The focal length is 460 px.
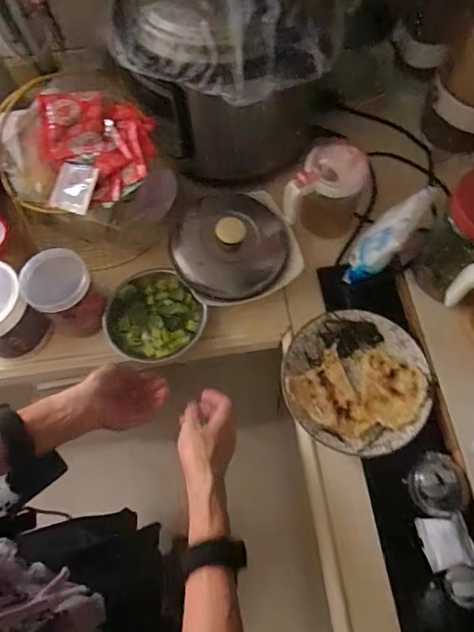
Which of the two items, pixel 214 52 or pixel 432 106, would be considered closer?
pixel 214 52

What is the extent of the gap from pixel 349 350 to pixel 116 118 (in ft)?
1.419

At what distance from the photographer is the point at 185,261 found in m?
0.623

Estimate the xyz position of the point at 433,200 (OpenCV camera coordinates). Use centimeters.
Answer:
(24.2, -14.7, 55.5)

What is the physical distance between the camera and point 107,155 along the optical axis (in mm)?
548

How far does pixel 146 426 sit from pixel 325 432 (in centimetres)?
79.2

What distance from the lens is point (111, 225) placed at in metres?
0.672

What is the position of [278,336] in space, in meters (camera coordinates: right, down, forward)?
(0.058, 0.023, 0.658)

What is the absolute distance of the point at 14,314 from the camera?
572 mm

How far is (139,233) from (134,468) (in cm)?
75.6

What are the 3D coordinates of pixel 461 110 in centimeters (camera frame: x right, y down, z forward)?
(34.0, -31.8, 67.2)

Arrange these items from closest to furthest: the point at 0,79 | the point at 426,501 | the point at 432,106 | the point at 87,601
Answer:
the point at 87,601, the point at 426,501, the point at 0,79, the point at 432,106

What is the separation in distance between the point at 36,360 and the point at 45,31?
46.2cm

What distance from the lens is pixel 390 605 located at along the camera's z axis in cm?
106.0

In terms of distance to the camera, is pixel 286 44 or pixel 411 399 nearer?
pixel 286 44

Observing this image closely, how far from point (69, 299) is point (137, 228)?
17.1 cm

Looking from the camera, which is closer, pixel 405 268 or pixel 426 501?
pixel 426 501

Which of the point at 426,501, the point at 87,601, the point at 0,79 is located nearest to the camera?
the point at 87,601

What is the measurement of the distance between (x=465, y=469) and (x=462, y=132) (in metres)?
0.495

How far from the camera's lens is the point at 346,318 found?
611 mm

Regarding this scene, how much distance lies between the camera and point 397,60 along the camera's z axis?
27.97 inches

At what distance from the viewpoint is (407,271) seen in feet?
1.993

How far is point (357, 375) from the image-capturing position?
0.606 metres
